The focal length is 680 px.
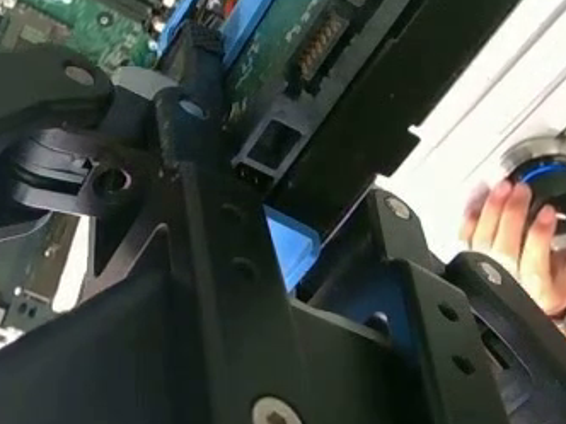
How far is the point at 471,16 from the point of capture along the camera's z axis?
4.41 inches

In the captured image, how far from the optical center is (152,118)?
0.113 meters

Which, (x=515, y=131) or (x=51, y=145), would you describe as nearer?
(x=51, y=145)

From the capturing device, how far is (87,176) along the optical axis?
107 mm

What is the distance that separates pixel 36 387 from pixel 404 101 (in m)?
0.080

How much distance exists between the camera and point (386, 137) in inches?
4.86

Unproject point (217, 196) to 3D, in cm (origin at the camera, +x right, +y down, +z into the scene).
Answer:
(-0.9, -0.2, 9.2)

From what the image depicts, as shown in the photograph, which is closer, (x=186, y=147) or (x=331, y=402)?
(x=331, y=402)

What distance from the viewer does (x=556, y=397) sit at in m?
0.106

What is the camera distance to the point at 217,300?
2.94 inches

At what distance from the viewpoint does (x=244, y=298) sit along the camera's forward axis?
0.077 meters

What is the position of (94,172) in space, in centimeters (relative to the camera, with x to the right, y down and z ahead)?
(-3.0, -0.6, 10.5)

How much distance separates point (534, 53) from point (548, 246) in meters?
0.142

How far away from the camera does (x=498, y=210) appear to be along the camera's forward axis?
0.549 meters

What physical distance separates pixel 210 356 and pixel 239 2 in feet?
0.355

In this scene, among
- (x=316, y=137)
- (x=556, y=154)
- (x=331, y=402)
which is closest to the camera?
(x=331, y=402)

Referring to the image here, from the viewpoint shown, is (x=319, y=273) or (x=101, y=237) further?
(x=319, y=273)

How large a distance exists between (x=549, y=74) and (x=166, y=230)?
19.22 inches

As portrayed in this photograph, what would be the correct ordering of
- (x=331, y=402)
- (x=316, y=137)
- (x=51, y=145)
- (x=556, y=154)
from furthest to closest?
1. (x=556, y=154)
2. (x=316, y=137)
3. (x=51, y=145)
4. (x=331, y=402)

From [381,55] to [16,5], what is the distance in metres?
0.401

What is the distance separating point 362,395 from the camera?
0.084 metres

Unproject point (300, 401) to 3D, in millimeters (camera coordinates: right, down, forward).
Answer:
(2, 18, 70)

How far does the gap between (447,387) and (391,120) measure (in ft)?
0.175
